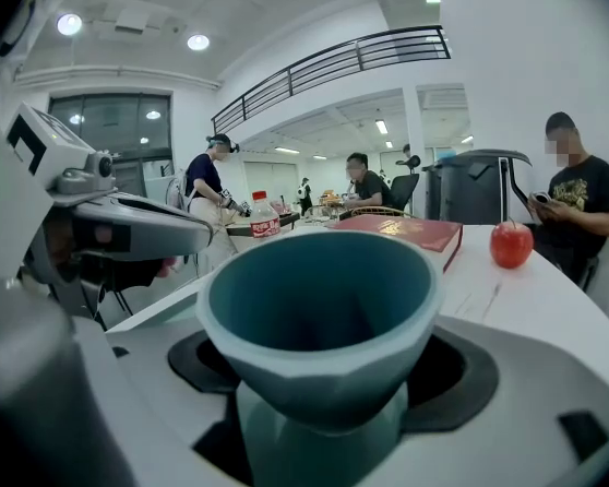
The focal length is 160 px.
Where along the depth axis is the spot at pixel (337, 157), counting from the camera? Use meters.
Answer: 6.10
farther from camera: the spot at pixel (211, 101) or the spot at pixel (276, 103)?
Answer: spot at pixel (211, 101)
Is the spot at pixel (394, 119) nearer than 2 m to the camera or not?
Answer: Nope.
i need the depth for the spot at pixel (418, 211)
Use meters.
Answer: 2.17
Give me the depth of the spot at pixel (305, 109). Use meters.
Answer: 2.59
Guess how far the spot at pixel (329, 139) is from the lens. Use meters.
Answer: 4.63
